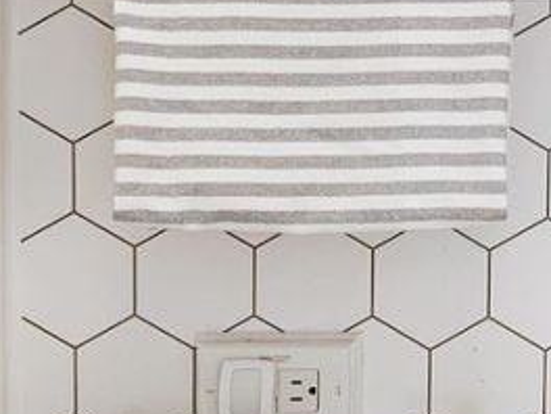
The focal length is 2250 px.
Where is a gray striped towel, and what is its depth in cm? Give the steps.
Location: (312, 101)
Endpoints: (115, 101), (508, 97)
Apparent size = sqrt((508 - 115)**2 + (101 - 97)**2) = 393 px
Real size ~ 26.7 cm
Distance from the camera = focal length * real size / apparent size = 2250 * 26.7 / 393 = 152.9 cm
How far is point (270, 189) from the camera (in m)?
1.532
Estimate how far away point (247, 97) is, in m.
1.527
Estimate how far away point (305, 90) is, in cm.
153.1
